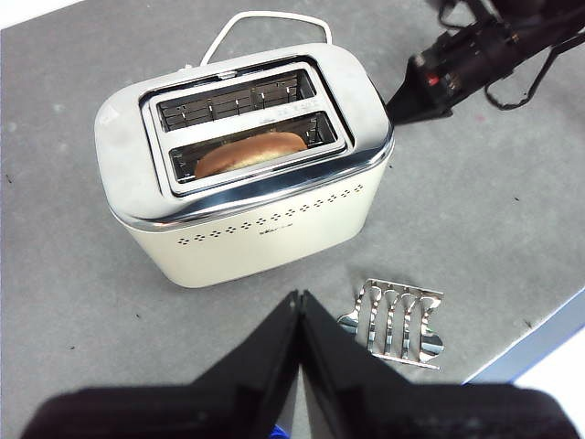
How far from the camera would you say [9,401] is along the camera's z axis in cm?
42.6

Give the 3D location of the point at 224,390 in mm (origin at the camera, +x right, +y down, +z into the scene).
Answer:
(-10, 23, 57)

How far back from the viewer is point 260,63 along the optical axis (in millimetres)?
386

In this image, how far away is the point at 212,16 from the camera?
0.65 meters

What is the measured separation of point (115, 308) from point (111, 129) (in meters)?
0.22

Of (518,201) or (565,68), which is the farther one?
(565,68)

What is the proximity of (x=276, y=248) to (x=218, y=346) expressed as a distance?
0.429 ft

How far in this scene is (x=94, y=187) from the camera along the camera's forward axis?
1.768 ft

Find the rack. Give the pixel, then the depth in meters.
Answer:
[398, 315], 0.468 meters

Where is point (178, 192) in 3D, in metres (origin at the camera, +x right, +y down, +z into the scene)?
(-0.094, -0.022, 0.325)

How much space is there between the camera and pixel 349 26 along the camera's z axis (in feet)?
2.19

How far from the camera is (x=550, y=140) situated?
22.81 inches

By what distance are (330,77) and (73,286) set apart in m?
0.37

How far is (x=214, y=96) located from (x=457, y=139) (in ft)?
1.17

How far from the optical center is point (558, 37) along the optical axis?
0.42m

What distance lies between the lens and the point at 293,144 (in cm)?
35.9

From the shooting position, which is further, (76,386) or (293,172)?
(76,386)
